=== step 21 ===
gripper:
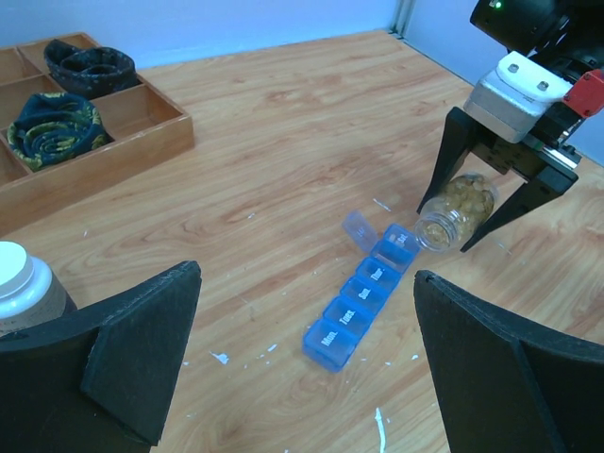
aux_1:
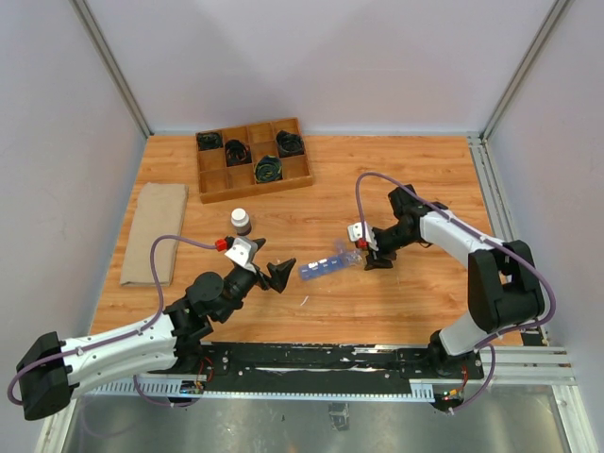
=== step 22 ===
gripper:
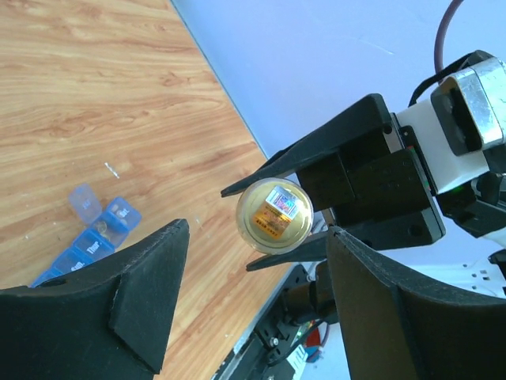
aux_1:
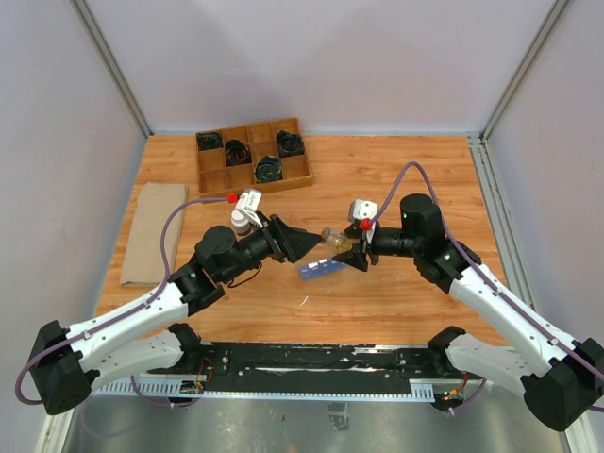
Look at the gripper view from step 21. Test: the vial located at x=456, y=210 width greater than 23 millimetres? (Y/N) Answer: Y
